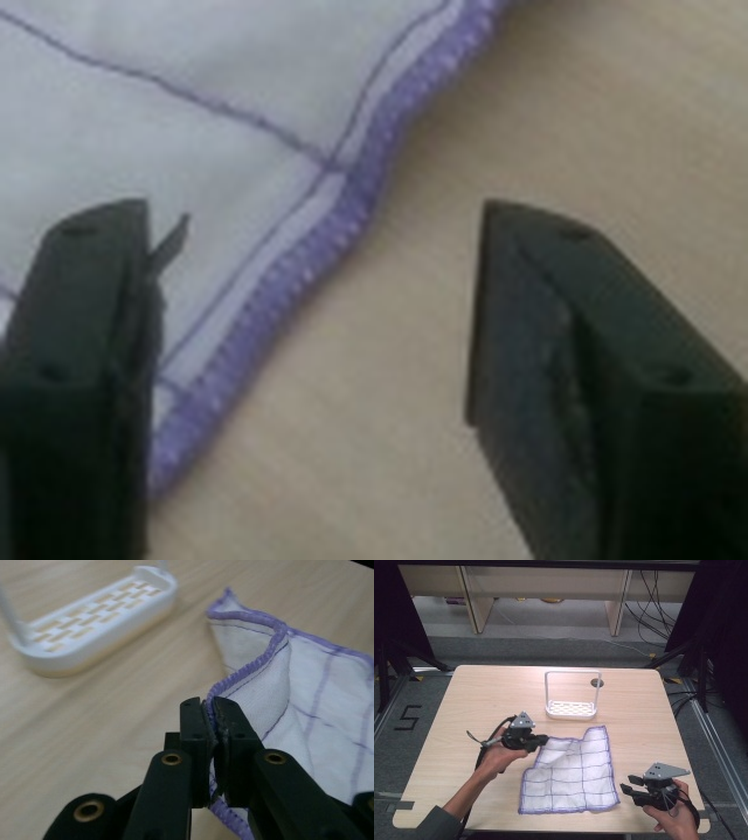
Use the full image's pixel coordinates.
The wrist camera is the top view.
Tell me the distance from the viewpoint to pixel column 364, row 276. Answer in a sentence.
From the lens, pixel column 364, row 276 is about 16.8 cm away.

How much distance separates the camera from pixel column 52, row 130? Answer in a sentence.
From where the picture was taken, pixel column 52, row 130 is about 17.7 cm away.

In this picture, how far from the camera is pixel column 500, row 47? Answer in a sentence.
The camera sees pixel column 500, row 47 at a depth of 19.0 cm.

Say which is nearer to the lens: pixel column 52, row 149 or pixel column 603, row 317. Answer in a sentence.
Pixel column 52, row 149 and pixel column 603, row 317 differ in depth, and the closer of them is pixel column 603, row 317.

Which is further into the scene, pixel column 59, row 283 or pixel column 527, row 18? Answer in a sentence.
Out of pixel column 59, row 283 and pixel column 527, row 18, the one further from the camera is pixel column 527, row 18.

What's the as-the-crow-flies distance from pixel column 52, row 130 to pixel column 52, row 149? Answer in a sentence.
The real-world distance between pixel column 52, row 130 and pixel column 52, row 149 is approximately 0.4 cm.

